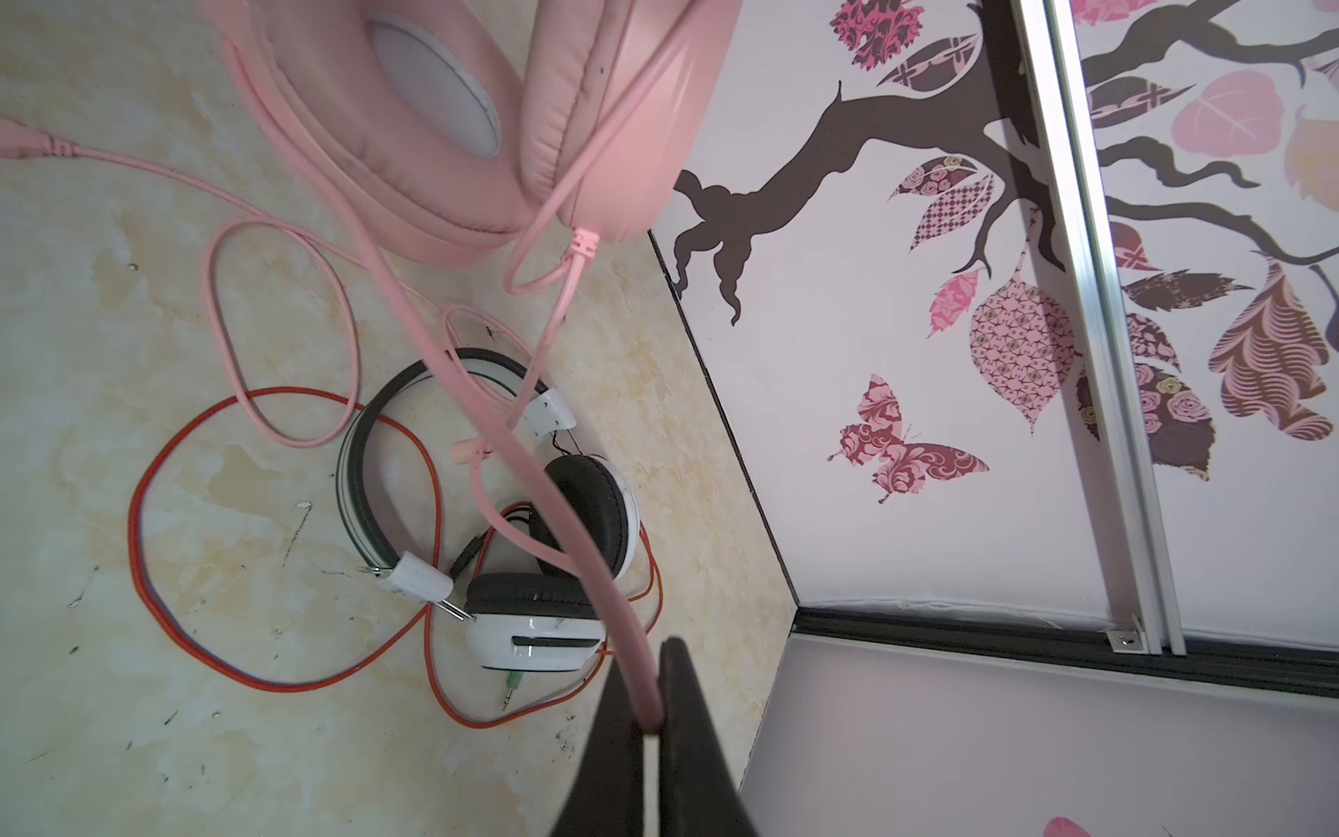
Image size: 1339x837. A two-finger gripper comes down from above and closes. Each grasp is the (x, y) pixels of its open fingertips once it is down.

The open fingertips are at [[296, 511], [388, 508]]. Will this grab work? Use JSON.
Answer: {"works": true}

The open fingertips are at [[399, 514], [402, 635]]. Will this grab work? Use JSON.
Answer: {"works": true}

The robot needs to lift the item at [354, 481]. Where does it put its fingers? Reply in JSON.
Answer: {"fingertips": [[310, 487], [367, 482]]}

